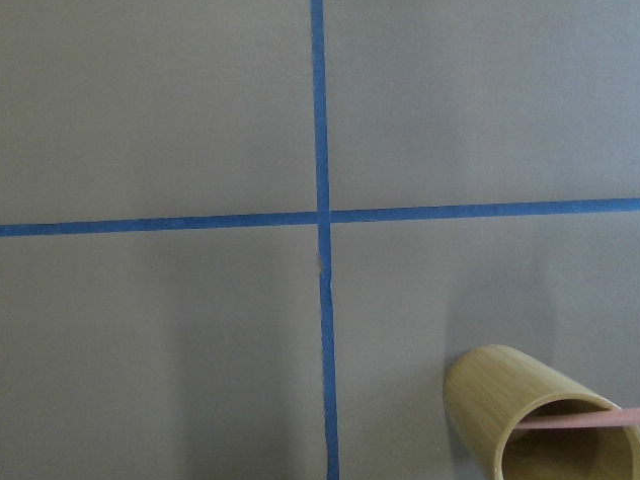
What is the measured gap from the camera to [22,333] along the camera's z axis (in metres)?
0.391

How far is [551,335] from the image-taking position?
0.373 m

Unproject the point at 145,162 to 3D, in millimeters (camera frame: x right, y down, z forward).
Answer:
(-145, -64, 389)

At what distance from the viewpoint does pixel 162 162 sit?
0.388 meters

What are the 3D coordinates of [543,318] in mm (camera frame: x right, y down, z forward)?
(178, 63, 374)

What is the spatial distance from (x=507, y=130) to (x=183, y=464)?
379 mm

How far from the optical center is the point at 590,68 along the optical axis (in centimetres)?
37.5

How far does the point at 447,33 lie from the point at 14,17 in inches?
14.33

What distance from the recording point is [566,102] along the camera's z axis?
0.375 meters

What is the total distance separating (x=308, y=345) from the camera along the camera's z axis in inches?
15.01

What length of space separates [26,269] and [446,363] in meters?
0.354

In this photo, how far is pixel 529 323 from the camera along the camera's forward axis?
0.374m

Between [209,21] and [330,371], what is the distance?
0.305 m

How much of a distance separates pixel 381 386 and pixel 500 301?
4.64 inches

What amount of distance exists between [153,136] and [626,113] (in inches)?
15.15

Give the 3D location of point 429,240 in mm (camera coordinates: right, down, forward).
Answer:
(89, 0, 378)

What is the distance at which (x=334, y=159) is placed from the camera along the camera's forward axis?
1.255ft

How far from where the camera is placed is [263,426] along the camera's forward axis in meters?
0.382
